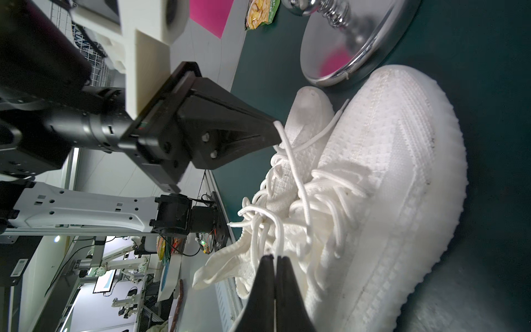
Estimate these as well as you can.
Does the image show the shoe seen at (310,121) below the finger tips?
No.
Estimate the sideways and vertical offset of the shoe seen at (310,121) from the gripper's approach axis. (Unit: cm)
In the gripper's frame, pointing the fingers straight at the shoe seen at (310,121) calls for a shift of 4.4 centimeters to the right and 3.5 centimeters up.
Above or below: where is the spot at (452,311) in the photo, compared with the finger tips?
In the photo, the spot at (452,311) is below the finger tips.
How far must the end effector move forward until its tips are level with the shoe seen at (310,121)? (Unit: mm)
The shoe seen at (310,121) is 139 millimeters ahead.
